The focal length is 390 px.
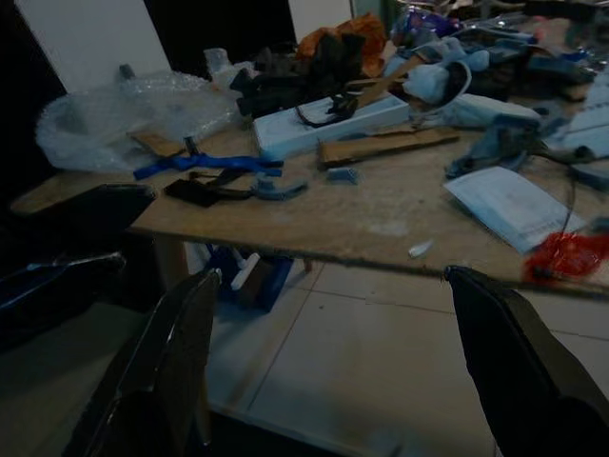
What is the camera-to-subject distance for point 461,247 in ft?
0.914

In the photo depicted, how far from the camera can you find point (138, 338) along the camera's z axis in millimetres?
77

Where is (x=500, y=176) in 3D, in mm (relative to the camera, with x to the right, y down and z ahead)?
(164, -36, 321)

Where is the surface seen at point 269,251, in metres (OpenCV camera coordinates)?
(-0.027, 0.026, 0.325)

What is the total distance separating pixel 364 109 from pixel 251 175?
169 millimetres

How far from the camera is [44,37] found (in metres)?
0.905

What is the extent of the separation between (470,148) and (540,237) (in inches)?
6.44

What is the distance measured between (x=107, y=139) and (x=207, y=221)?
258 millimetres

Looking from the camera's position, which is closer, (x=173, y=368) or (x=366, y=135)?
(x=173, y=368)

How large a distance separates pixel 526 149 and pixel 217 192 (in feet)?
0.979

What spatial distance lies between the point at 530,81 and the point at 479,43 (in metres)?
0.094

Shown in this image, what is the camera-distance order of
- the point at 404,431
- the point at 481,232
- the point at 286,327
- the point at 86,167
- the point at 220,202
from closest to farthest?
the point at 481,232 < the point at 220,202 < the point at 86,167 < the point at 404,431 < the point at 286,327

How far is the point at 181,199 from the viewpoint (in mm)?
427

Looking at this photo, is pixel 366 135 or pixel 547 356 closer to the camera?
pixel 547 356

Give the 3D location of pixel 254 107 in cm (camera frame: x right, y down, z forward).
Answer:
(-6.6, -15.8, 54.5)

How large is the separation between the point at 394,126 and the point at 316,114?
0.342 ft

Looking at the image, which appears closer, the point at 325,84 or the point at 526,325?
the point at 526,325

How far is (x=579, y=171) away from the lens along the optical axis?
1.043 ft

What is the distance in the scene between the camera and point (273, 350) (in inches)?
44.63

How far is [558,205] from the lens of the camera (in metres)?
0.285

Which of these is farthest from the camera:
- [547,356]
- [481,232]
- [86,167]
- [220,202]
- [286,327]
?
[286,327]

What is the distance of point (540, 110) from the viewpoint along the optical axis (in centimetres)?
39.5

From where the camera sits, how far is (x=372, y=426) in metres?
0.888
